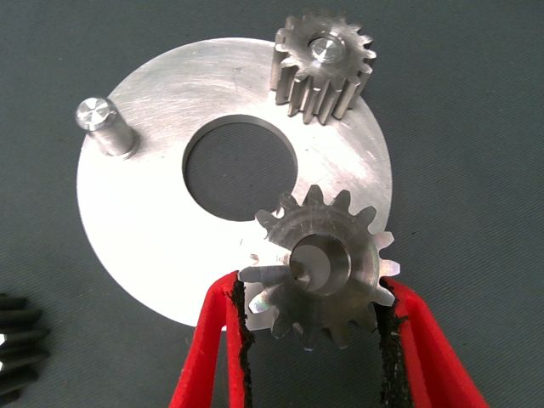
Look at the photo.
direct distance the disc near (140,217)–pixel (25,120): 0.074 m
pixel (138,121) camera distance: 0.144 m
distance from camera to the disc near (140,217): 0.135 m
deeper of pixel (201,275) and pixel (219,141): pixel (219,141)
